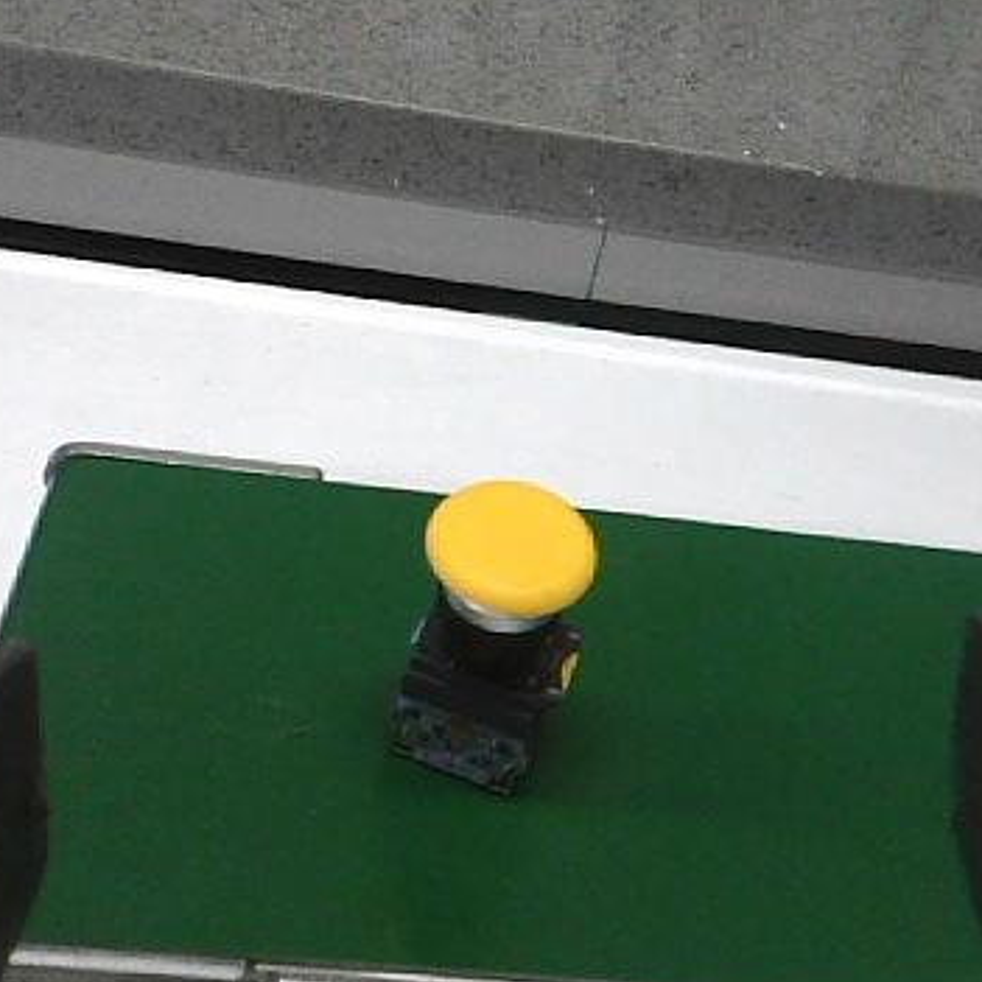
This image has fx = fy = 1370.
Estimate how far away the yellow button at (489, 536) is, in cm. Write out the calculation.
Physical size ≈ 3.8 cm
Endpoints: (435, 509), (588, 585)
Apparent size = √((588 - 435)² + (585 - 509)²) = 171 px
Depth = focal length · physical size / apparent size = 1370 · 3.8 / 171 = 30.4 cm
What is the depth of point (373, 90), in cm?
54.5
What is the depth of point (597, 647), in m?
0.386
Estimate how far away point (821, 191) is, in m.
0.560
